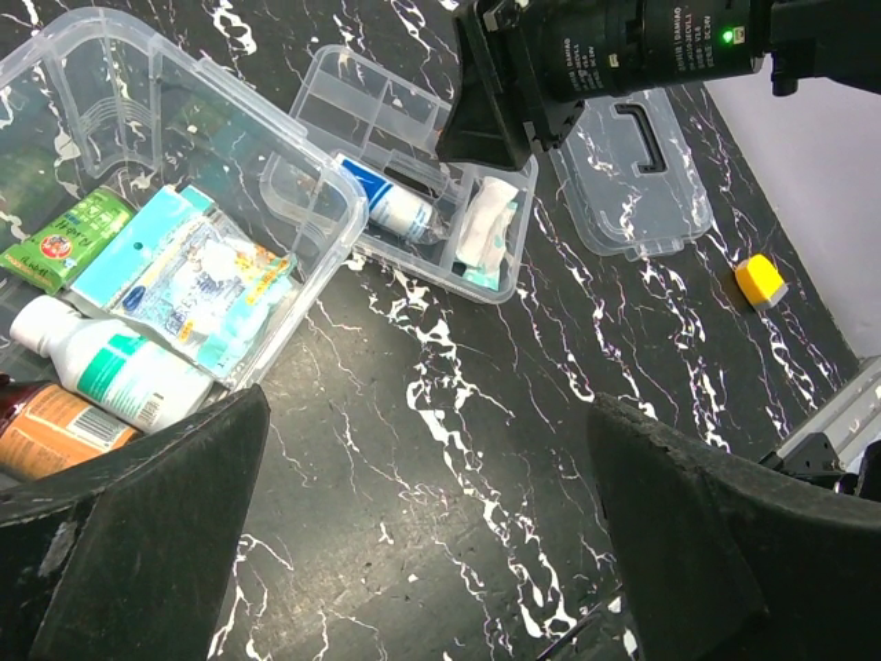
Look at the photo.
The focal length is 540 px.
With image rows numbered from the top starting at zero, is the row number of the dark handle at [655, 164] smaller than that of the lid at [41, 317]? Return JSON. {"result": "yes"}
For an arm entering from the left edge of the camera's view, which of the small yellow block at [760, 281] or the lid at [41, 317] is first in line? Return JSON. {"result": "the lid"}
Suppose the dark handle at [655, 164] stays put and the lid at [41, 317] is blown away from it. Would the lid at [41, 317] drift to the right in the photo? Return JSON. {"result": "no"}
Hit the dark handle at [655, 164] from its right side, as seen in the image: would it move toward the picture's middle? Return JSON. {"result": "yes"}
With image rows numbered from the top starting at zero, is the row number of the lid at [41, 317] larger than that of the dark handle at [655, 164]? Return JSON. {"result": "yes"}
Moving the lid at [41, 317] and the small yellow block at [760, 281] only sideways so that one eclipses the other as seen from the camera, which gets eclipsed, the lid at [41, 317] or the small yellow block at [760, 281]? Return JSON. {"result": "the small yellow block"}
